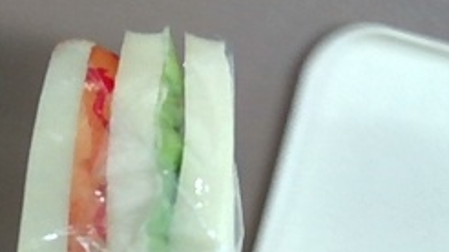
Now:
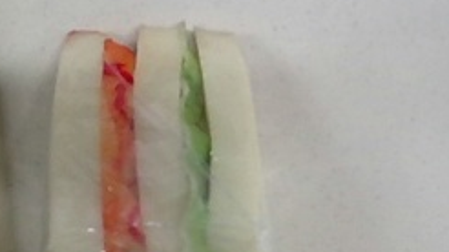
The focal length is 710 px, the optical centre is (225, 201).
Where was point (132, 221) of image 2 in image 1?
moved
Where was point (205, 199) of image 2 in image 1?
moved
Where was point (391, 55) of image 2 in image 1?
out of view
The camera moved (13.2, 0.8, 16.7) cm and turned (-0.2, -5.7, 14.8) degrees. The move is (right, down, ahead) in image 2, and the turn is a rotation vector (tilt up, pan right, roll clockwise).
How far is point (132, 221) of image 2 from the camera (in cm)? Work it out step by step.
Match in image 1: it moved, so can't triangulate
Depth ≈ 13.8 cm
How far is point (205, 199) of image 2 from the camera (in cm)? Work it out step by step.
Match in image 1: it moved, so can't triangulate
Depth ≈ 14.1 cm
